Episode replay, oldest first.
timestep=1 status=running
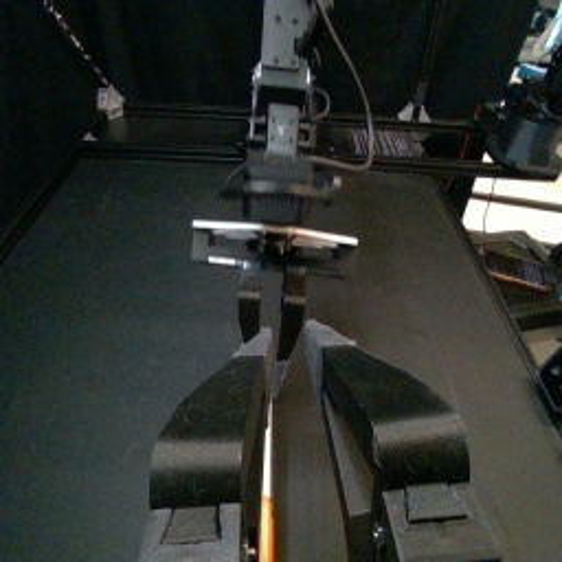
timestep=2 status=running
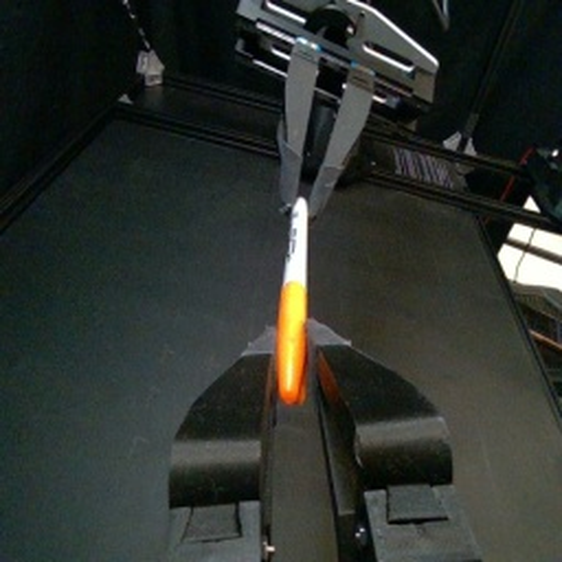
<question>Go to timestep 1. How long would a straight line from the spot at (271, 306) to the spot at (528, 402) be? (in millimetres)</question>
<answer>333 mm.</answer>
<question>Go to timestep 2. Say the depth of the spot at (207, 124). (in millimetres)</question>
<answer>703 mm.</answer>
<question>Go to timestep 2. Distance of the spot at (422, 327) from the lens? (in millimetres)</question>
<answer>480 mm.</answer>
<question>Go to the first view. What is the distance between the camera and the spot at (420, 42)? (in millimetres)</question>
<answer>800 mm.</answer>
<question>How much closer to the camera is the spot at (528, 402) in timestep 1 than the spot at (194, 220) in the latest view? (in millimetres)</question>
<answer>124 mm.</answer>
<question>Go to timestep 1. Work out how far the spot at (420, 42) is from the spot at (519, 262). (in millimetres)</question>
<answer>469 mm.</answer>
